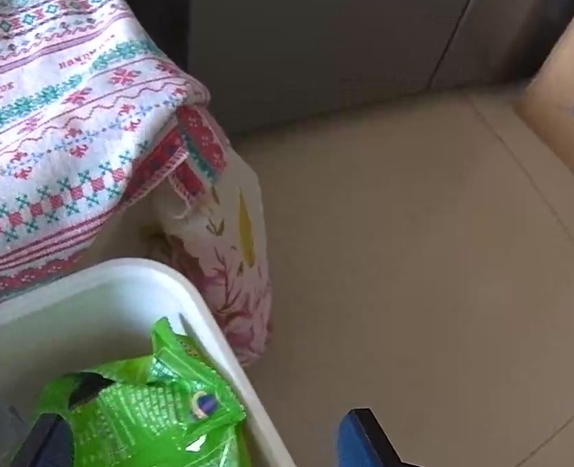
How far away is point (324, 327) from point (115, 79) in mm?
411

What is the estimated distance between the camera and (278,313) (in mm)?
594

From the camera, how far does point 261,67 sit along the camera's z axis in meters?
0.572

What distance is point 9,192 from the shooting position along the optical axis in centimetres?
22.4

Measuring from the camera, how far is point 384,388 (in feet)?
1.902

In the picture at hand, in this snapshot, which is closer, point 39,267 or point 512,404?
point 39,267

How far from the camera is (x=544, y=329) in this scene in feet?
2.273

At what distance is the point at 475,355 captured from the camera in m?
0.637

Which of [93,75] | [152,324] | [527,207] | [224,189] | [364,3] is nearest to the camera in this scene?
[93,75]

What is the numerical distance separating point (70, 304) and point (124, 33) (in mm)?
172

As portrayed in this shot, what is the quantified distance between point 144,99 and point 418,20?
1.692 ft

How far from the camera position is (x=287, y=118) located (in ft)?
2.235

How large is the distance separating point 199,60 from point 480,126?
0.580m

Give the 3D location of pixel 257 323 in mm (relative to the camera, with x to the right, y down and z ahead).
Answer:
(-25, 78, 441)

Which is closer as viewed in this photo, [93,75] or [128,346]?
[93,75]

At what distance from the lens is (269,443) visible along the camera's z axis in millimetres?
254

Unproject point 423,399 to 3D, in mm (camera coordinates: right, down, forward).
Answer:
(169, 196, 585)

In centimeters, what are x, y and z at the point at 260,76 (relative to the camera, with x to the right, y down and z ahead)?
(-2.7, -18.4, 58.4)

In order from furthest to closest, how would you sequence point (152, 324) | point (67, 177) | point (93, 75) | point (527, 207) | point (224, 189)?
1. point (527, 207)
2. point (224, 189)
3. point (152, 324)
4. point (93, 75)
5. point (67, 177)

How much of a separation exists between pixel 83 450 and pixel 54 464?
0.868 ft

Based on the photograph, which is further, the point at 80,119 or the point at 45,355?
the point at 45,355

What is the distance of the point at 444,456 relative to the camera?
21.80 inches

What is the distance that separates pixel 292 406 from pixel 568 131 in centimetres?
76.7
